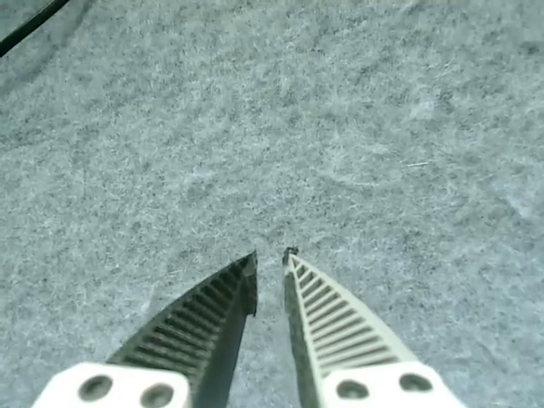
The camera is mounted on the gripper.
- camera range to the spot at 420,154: 17cm
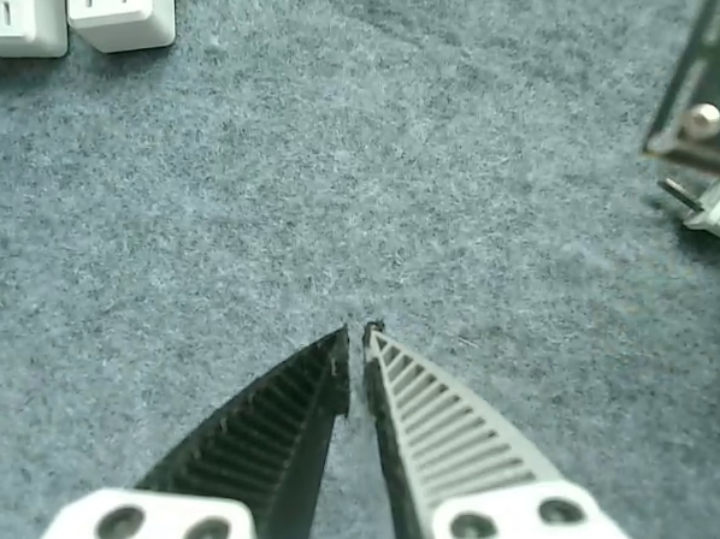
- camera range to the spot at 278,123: 19cm
